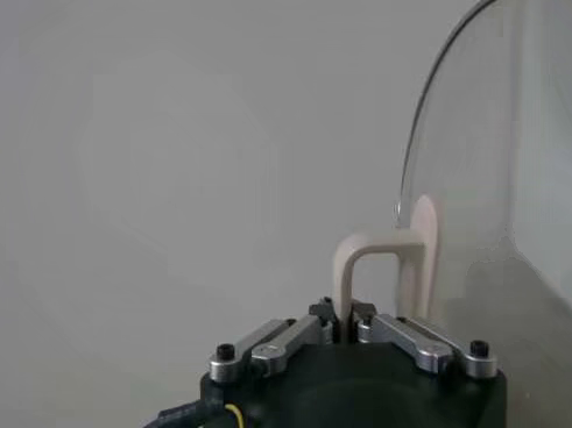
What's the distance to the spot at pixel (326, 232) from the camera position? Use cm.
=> Maybe 65.0 centimeters.
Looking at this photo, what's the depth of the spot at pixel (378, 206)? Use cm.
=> Close to 62.1 centimeters.
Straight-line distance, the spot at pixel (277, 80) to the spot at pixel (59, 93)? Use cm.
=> About 34.2 centimeters.
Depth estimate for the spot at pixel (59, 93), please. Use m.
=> It's 0.624 meters away.
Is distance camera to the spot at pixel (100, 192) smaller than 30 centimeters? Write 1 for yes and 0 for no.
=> 0
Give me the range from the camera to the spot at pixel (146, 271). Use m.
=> I'd estimate 0.727 meters.
